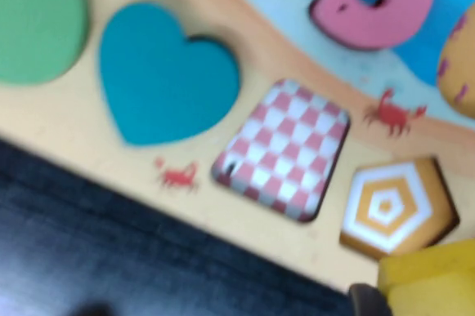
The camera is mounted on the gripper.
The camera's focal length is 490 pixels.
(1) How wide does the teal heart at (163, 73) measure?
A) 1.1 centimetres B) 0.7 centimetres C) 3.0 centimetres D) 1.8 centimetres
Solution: C)
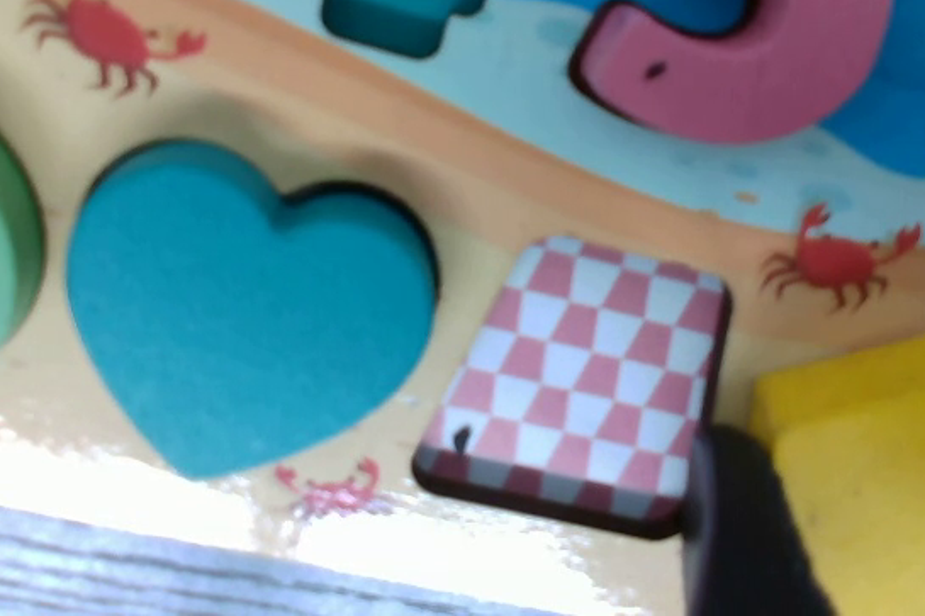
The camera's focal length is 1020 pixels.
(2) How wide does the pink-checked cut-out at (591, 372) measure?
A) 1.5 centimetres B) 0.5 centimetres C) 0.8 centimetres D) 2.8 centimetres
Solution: D)
